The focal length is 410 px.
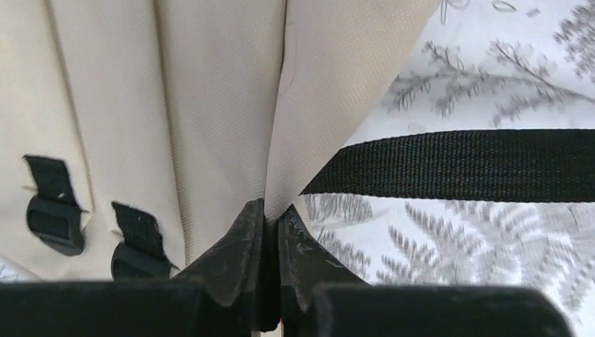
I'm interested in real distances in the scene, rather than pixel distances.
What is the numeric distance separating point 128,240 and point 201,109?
0.359 feet

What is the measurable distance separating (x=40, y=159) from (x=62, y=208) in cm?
3.3

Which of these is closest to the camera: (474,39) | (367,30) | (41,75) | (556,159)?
(367,30)

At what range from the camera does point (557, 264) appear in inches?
8.30

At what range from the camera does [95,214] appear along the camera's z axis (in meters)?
0.240

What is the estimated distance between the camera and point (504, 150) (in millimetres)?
153

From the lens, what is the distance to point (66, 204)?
0.246m

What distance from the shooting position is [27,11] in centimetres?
19.0

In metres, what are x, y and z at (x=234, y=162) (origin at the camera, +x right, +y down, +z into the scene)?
(-0.027, -0.003, 0.175)

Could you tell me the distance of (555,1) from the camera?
16.0 centimetres

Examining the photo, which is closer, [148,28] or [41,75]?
[148,28]

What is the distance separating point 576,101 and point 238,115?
0.465 feet

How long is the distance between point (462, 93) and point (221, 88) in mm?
106

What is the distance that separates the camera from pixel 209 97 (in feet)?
0.554

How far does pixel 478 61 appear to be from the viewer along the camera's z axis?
0.580ft

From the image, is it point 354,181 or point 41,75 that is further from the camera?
point 41,75

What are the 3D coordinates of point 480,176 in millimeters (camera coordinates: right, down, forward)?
(69, 3, 157)

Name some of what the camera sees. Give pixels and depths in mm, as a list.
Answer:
- black strap (501,165): 155 mm
